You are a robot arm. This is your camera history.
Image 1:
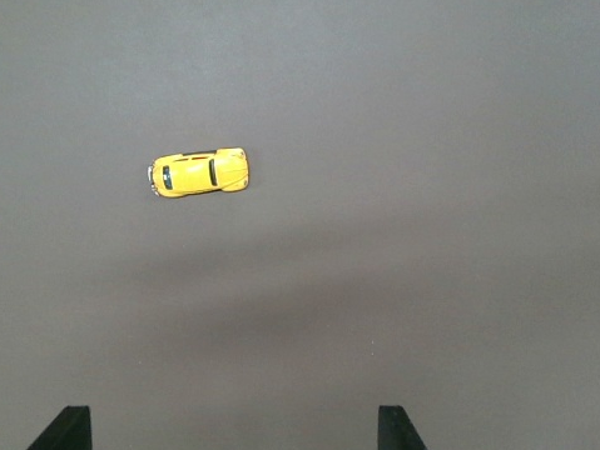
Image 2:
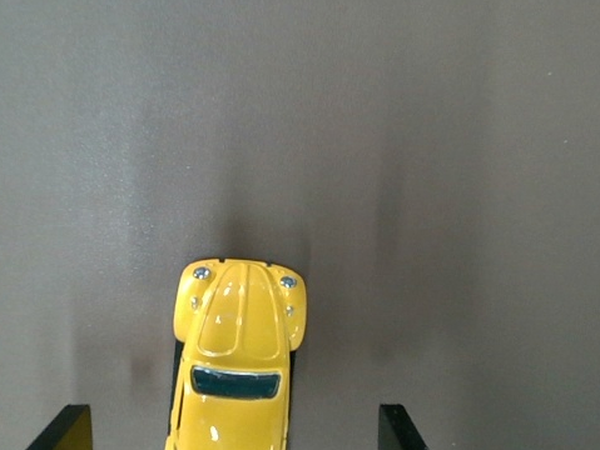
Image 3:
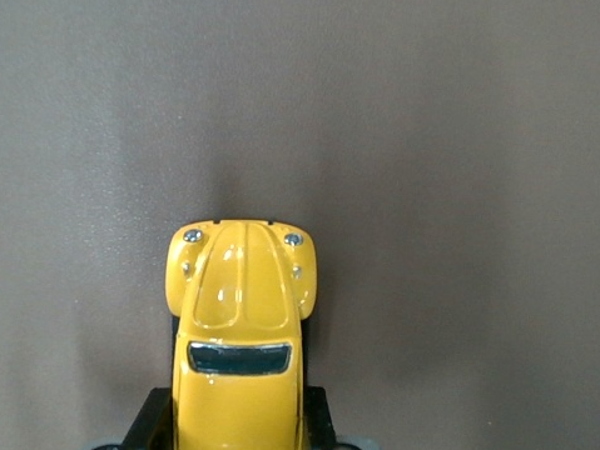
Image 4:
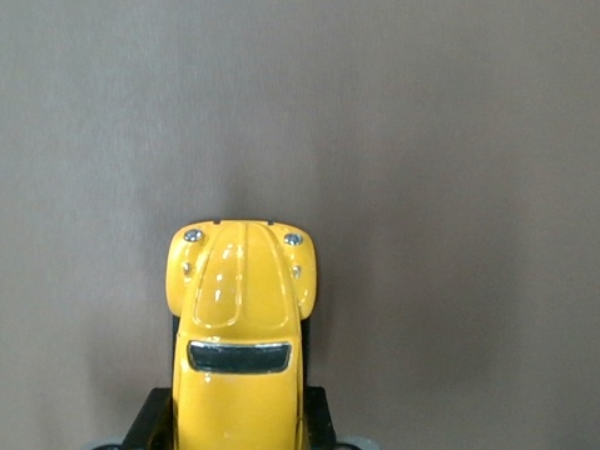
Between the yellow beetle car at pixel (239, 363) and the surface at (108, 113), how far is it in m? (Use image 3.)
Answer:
About 0.090 metres
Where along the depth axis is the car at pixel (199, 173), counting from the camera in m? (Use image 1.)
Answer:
About 0.524 metres
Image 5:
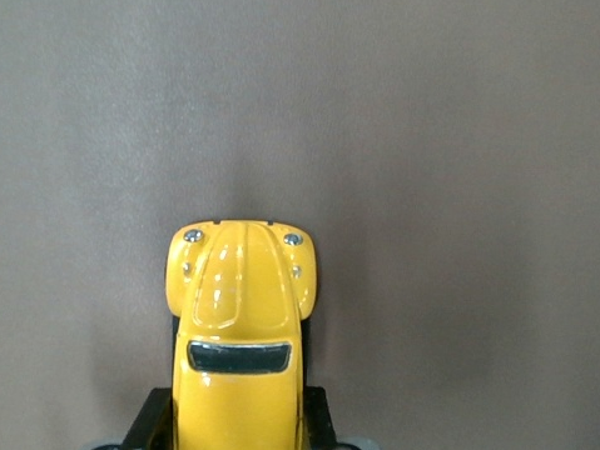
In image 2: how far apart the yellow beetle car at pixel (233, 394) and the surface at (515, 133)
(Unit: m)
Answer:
About 0.144 metres
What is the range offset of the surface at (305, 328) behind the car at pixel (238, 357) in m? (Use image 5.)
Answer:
About 0.032 metres
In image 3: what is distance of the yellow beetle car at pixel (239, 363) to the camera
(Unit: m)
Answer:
About 0.136 metres
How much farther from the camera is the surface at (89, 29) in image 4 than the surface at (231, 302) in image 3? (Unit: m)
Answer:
0.021 metres
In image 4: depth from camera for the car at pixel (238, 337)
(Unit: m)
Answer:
About 0.137 metres
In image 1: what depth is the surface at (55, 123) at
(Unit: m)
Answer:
About 0.519 metres
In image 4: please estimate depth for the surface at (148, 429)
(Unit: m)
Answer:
About 0.130 metres
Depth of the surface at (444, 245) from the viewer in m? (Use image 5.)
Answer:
About 0.174 metres
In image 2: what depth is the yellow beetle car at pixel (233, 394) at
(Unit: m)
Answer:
About 0.153 metres
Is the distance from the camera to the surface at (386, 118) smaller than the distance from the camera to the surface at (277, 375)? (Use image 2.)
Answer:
No
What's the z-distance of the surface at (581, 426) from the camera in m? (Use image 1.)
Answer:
About 0.673 metres
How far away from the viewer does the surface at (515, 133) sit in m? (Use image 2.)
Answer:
About 0.194 metres
